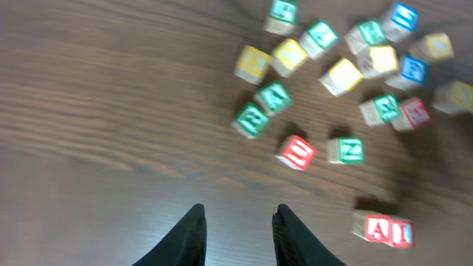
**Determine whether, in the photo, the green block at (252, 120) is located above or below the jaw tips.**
above

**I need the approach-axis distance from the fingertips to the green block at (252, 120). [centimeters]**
18.4 cm

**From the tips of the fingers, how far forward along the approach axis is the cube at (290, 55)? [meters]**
0.230 m

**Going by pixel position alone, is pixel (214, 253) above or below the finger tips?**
below

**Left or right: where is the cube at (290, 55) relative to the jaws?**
right

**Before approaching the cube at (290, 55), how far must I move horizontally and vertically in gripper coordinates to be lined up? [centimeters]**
6.2 cm right, then 3.0 cm up

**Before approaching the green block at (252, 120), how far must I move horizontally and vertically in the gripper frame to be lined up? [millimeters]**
16 mm right, then 37 mm down

